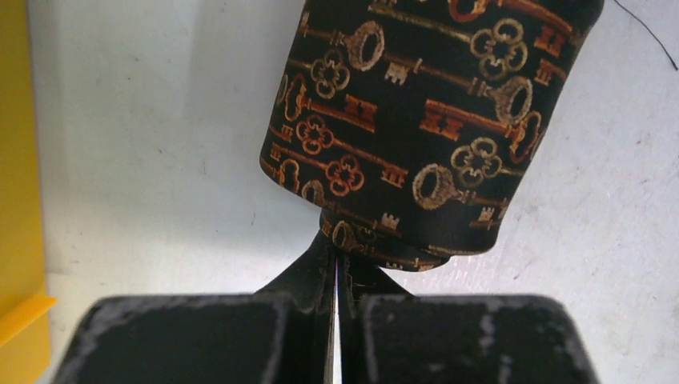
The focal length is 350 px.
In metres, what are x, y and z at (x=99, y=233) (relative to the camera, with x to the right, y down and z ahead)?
(-0.109, 0.018, 0.154)

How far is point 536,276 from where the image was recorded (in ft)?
0.57

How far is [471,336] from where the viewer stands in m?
0.03

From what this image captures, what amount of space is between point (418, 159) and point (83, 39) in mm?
137

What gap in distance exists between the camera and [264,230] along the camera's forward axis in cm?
15.8

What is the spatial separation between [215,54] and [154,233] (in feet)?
0.27

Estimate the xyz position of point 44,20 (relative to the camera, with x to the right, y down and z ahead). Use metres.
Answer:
(-0.112, -0.065, 0.129)

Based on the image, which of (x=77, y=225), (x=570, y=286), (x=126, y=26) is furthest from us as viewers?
(x=570, y=286)

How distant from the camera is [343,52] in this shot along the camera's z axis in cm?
8.7

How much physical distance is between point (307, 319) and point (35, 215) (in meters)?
0.16

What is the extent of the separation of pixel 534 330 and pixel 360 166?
6.1 centimetres

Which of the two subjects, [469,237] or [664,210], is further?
[664,210]

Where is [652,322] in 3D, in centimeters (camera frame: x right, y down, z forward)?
(16.8, 7.0, 18.5)

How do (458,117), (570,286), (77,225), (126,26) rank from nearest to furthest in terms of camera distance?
1. (458,117)
2. (126,26)
3. (77,225)
4. (570,286)

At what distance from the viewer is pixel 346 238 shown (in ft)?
0.33

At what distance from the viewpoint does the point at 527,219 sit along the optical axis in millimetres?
163

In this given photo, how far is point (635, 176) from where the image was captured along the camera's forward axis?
0.523ft

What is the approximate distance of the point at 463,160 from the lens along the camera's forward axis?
8.6 cm

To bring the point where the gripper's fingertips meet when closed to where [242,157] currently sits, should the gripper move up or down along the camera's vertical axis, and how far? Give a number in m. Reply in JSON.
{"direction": "up", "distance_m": 0.033}

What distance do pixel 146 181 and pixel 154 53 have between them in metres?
0.05

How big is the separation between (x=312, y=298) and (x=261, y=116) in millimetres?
92

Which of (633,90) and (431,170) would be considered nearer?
(431,170)

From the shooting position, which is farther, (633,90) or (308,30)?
(633,90)

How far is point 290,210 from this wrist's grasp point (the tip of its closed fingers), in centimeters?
2.4

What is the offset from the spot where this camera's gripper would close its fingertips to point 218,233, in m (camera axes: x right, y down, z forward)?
(-0.054, 0.001, 0.008)

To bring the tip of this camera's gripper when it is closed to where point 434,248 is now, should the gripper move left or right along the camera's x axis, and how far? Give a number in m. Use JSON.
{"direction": "right", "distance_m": 0.027}

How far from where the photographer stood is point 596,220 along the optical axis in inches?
6.50
